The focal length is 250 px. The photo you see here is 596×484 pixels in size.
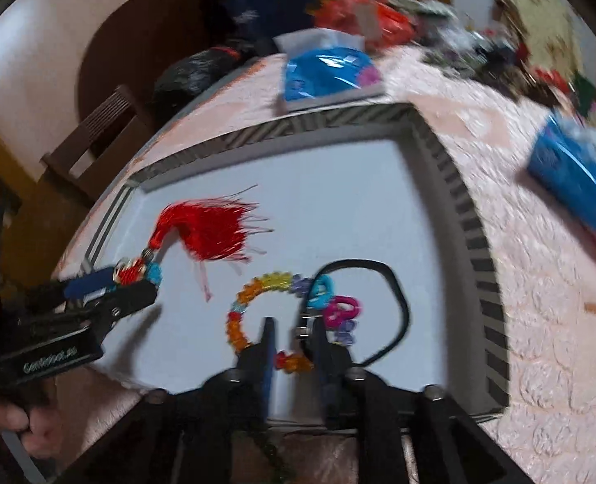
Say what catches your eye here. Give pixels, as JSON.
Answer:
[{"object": "knot", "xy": [135, 274]}]

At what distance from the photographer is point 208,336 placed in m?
0.15

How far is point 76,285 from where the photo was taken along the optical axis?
0.14 meters

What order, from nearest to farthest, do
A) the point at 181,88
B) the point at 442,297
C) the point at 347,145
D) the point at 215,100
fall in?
the point at 442,297 < the point at 347,145 < the point at 215,100 < the point at 181,88

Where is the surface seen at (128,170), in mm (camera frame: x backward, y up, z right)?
(-382, 140, -312)

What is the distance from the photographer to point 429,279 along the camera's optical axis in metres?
0.13

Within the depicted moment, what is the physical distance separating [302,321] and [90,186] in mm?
794

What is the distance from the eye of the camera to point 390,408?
2.27 inches

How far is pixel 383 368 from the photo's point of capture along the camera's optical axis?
111 millimetres

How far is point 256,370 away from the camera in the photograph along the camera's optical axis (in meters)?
0.08

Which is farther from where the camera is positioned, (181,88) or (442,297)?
(181,88)

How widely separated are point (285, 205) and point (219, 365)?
12.5 centimetres

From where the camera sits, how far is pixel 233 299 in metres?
0.16

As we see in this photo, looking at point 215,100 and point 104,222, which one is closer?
point 104,222

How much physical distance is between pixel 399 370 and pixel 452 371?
0.094ft

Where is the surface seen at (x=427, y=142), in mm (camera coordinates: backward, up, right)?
(-166, 79, 100)

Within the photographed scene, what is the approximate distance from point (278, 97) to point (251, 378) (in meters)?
0.39

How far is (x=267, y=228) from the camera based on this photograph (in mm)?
186
